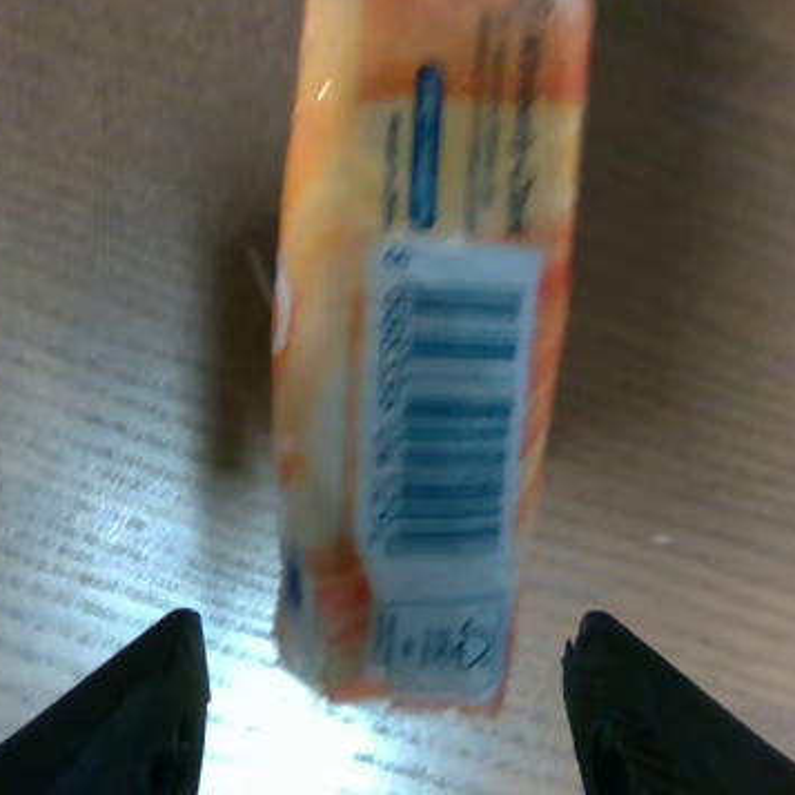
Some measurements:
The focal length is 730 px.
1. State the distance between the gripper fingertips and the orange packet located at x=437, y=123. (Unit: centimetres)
Around 6.6 centimetres, I'd say.
